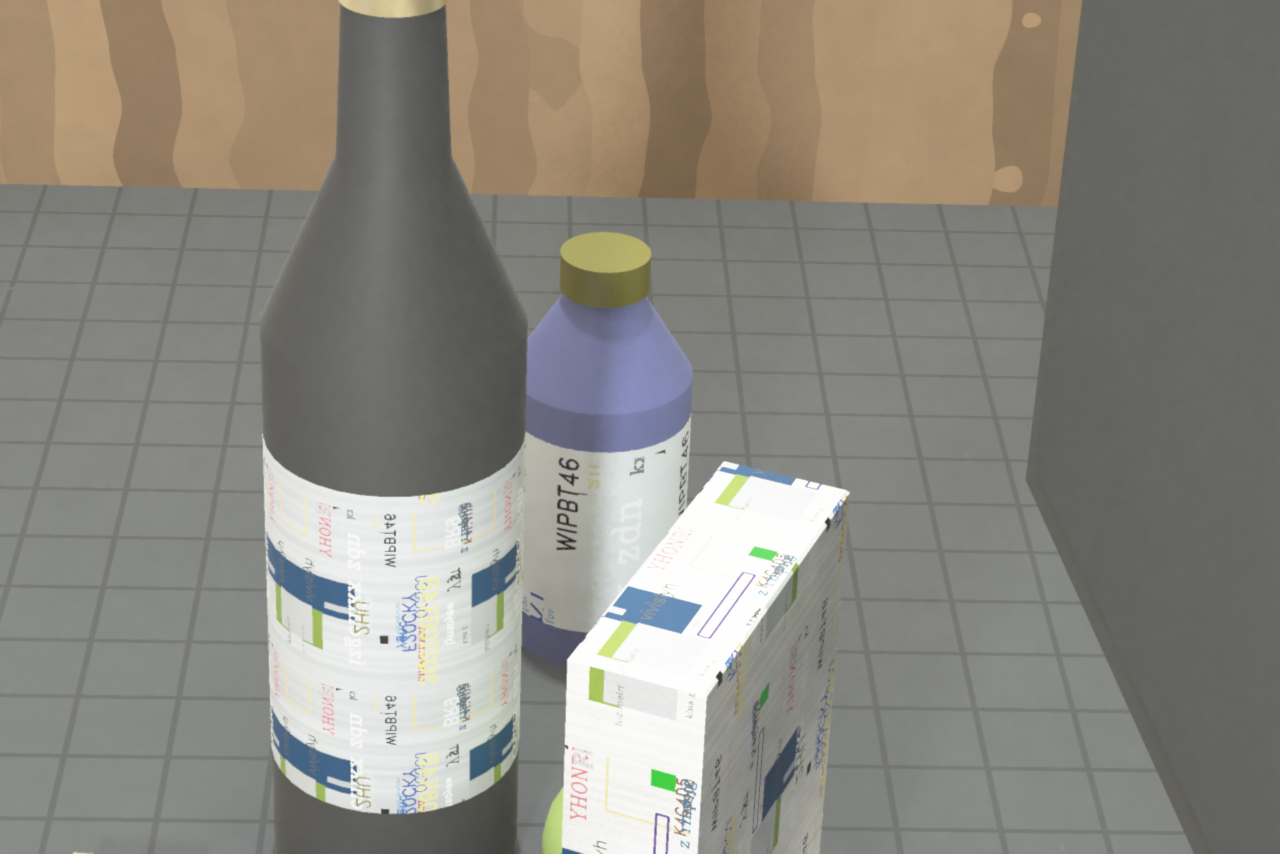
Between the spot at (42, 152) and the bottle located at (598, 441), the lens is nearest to the bottle located at (598, 441).
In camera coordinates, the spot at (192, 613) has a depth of 1054mm.
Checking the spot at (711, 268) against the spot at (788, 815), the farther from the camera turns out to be the spot at (711, 268).
